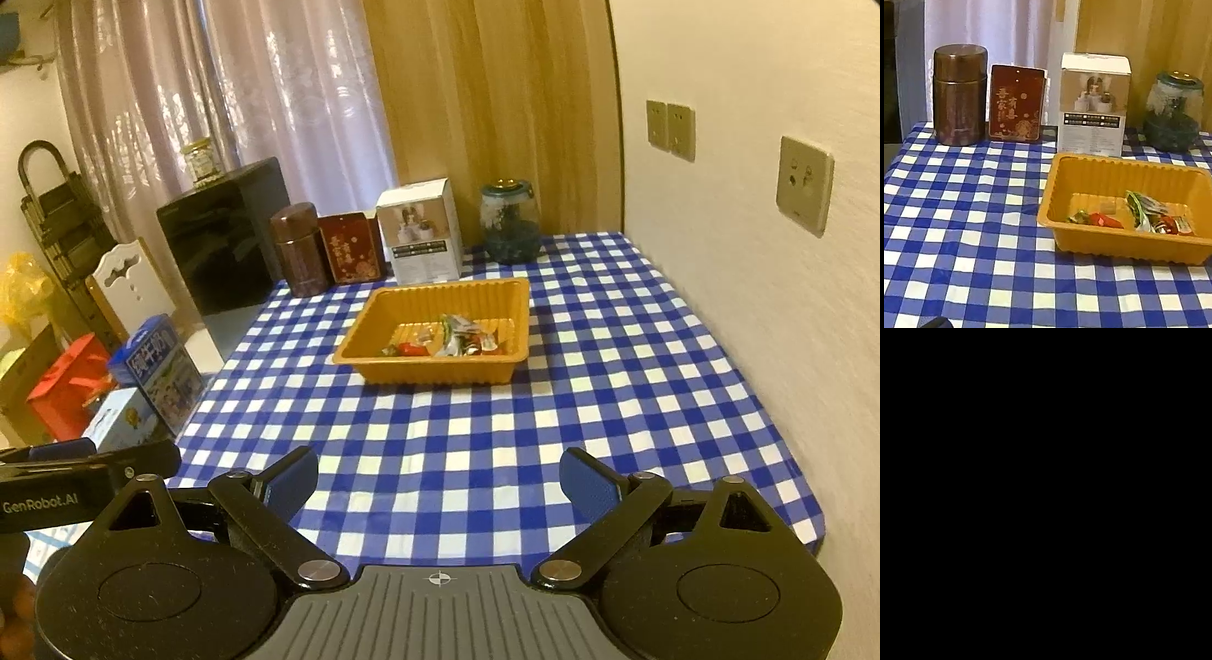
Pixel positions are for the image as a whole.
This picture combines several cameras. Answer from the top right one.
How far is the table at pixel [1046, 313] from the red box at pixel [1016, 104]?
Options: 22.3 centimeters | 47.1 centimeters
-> 47.1 centimeters
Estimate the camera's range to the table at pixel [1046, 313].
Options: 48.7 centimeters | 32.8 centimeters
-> 48.7 centimeters
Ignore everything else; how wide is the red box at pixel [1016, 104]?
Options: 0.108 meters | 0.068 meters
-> 0.108 meters
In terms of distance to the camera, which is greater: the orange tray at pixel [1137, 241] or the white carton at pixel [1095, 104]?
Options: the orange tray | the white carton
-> the white carton
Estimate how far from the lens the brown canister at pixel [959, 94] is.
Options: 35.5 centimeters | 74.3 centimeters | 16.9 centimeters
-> 74.3 centimeters
